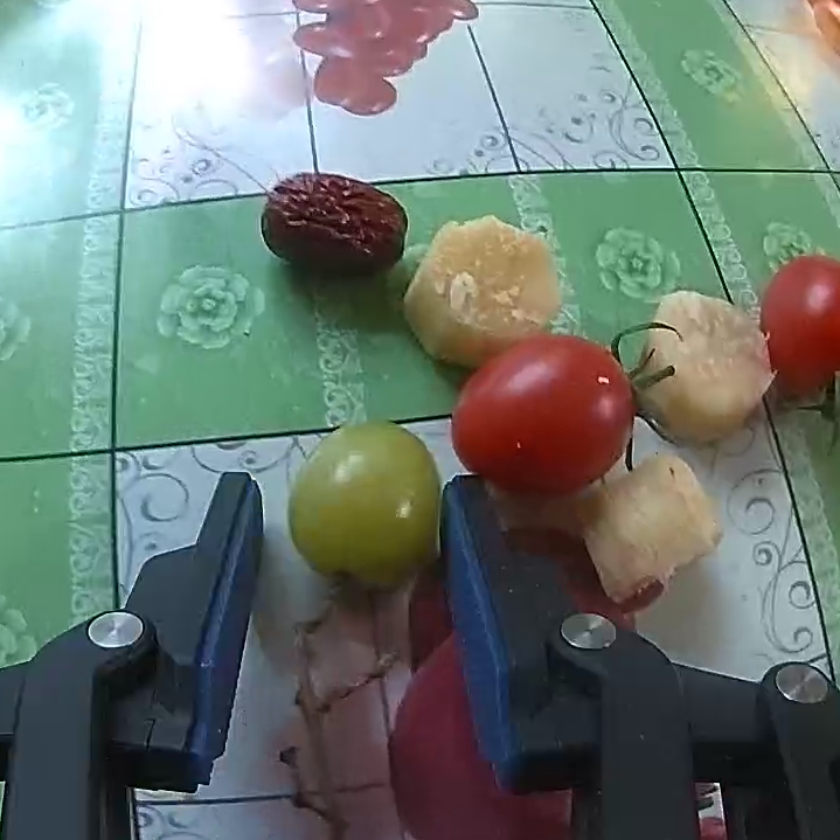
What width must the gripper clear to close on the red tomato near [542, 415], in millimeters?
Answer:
That'd be about 30mm.
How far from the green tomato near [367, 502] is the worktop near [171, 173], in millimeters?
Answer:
It comes to 97mm.
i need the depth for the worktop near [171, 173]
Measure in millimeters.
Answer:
Close to 166mm.
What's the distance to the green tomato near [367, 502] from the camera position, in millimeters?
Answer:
Roughly 110mm.
